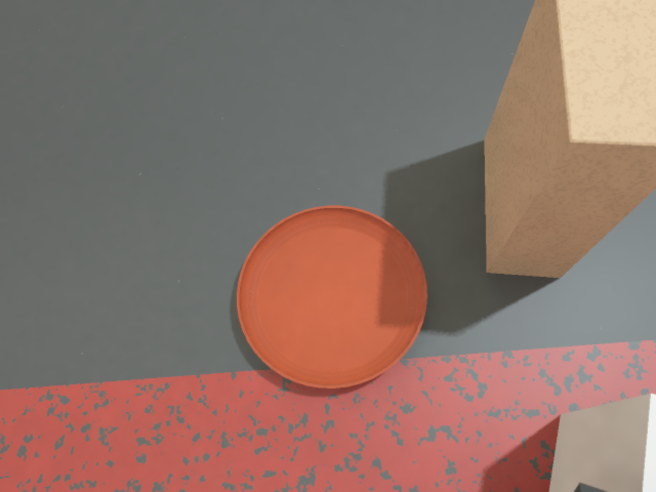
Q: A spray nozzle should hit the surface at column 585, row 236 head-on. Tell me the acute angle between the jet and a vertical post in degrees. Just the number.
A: 90
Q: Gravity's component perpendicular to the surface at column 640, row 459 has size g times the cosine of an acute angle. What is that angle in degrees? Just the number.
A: 89
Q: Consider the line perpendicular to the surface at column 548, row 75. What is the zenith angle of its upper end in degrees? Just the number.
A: 90
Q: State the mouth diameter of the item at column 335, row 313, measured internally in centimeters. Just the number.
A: 13.3
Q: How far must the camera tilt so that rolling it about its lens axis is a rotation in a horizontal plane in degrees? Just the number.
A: 24
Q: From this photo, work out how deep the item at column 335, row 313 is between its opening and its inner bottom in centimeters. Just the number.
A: 1.2
